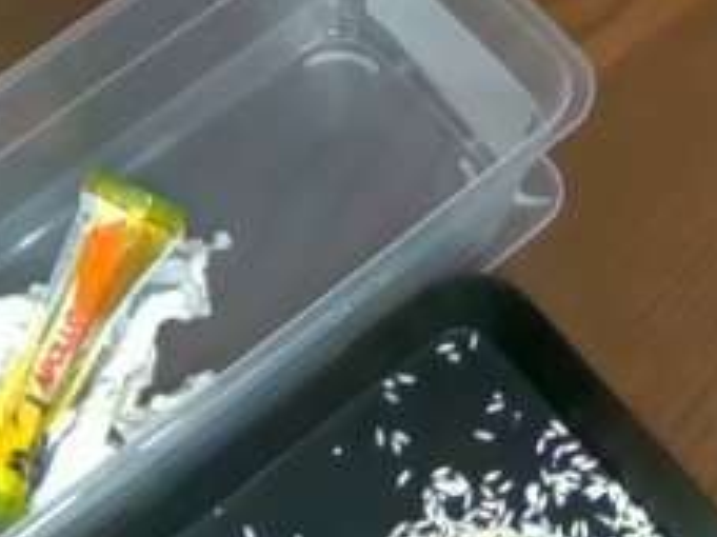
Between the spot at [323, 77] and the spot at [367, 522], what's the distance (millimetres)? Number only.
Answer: 187
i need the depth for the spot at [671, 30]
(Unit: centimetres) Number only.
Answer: 46.2
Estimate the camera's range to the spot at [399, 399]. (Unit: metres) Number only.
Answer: 0.403
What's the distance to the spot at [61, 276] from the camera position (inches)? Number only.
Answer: 15.2
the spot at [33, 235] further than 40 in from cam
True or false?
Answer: false
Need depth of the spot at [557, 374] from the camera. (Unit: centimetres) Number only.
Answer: 40.4
